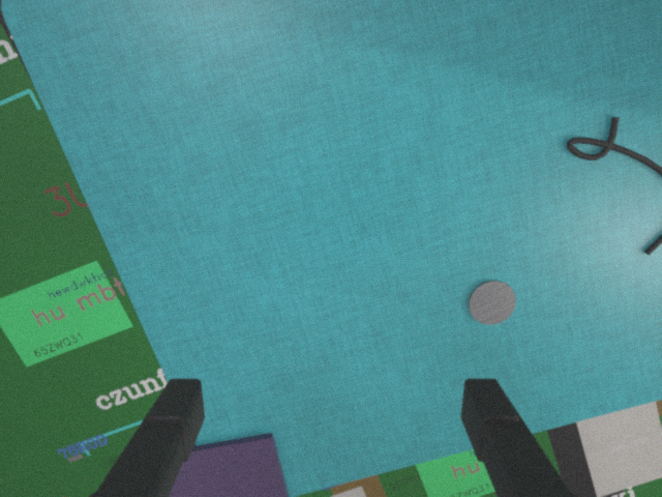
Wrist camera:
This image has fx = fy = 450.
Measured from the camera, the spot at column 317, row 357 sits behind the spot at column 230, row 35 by 4.4 cm.
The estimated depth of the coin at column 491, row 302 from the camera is 24.2 cm.
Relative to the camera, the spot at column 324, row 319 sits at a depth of 24.5 cm.
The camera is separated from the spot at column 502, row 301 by 24.2 cm.
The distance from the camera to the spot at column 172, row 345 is 24.8 cm.
